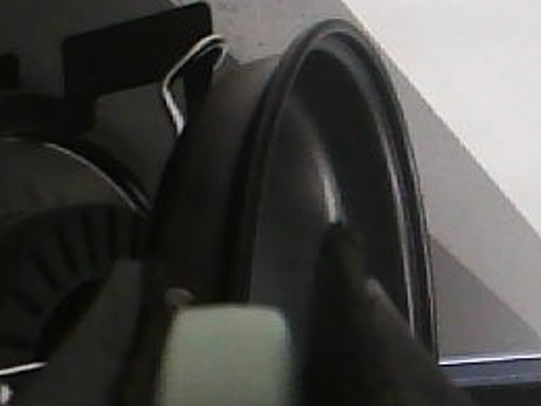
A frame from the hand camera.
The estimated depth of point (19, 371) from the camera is 23.0 centimetres.
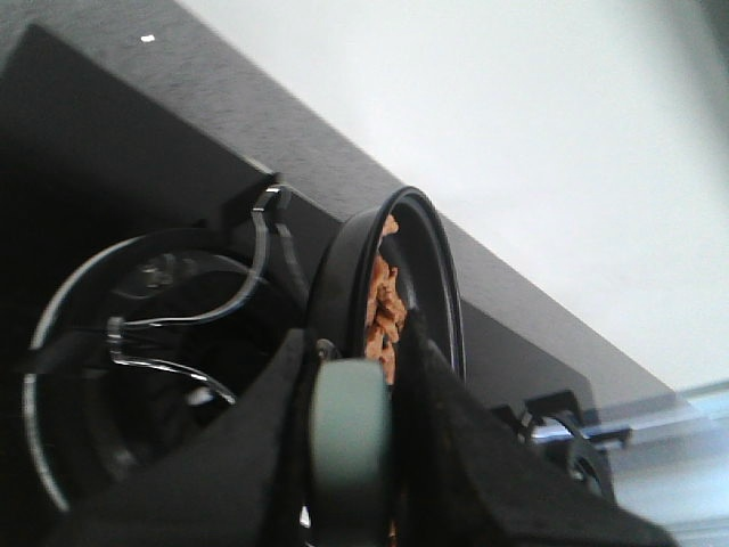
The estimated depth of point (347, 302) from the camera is 15.8 centimetres.
